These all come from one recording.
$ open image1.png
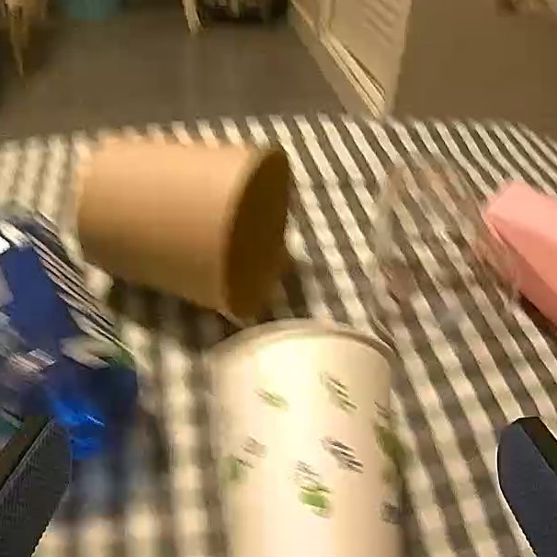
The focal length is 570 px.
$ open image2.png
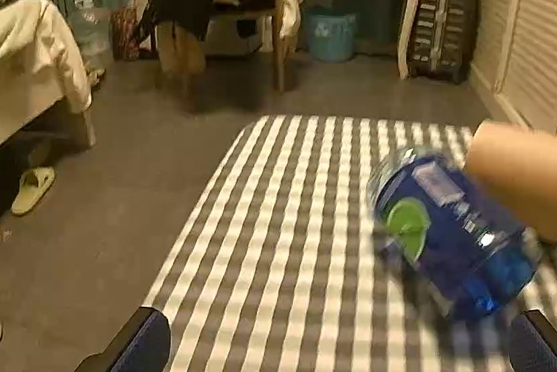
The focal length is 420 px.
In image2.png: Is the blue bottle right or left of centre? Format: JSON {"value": "right"}
